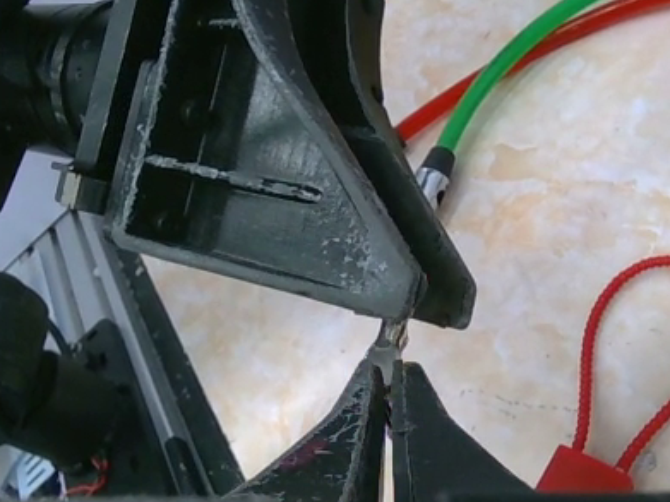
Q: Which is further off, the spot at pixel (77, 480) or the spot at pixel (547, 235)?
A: The spot at pixel (77, 480)
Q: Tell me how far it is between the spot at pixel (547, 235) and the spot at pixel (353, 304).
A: 23.7 cm
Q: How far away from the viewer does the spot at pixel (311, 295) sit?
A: 16.0 cm
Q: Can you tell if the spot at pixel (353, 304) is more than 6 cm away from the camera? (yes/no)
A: Yes
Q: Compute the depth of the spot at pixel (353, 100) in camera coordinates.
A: 19.8 cm
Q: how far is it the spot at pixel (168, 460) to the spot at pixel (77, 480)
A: 7.4 cm
